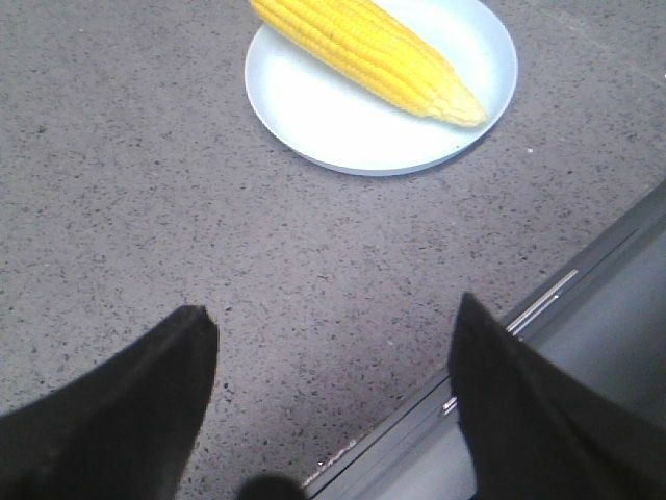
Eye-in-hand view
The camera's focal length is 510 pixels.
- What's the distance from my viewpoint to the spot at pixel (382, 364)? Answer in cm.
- 27.0 cm
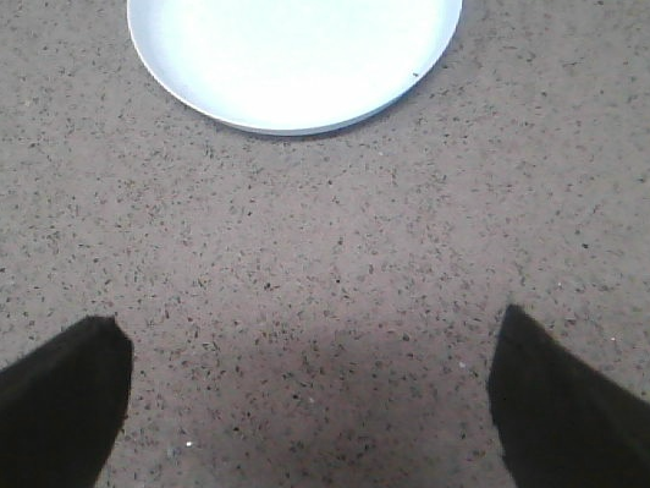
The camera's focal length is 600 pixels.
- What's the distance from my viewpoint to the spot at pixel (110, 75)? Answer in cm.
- 33.5 cm
